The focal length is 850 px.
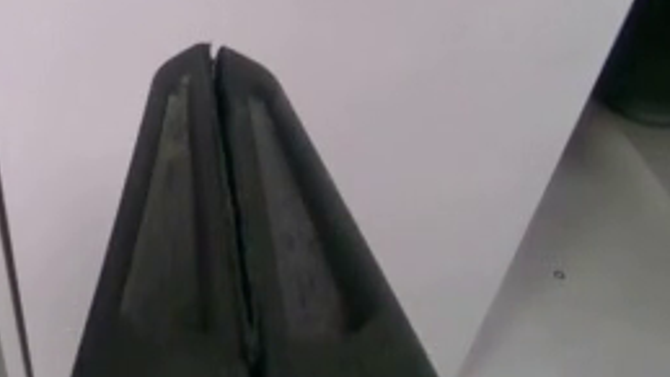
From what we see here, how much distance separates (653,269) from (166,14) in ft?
1.62

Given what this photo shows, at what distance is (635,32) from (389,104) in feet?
0.65

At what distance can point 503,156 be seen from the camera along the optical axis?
406 mm

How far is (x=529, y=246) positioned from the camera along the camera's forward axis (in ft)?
2.22

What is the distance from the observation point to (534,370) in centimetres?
61.7

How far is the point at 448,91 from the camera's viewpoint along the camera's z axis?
36.8cm

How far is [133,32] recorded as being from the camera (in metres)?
0.30

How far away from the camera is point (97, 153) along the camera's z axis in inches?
13.33

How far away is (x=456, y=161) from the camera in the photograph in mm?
401

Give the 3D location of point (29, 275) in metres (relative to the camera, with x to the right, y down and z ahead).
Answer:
(-0.143, 0.042, 0.380)

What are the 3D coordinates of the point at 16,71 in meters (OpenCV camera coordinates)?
(-0.119, -0.044, 0.298)

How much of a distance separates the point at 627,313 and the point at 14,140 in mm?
481

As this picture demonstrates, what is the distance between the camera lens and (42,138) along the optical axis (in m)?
0.33

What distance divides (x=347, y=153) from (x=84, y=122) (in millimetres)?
118

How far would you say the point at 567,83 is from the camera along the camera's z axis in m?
0.38

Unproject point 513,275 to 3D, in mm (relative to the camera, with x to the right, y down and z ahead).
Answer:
(124, 61, 662)
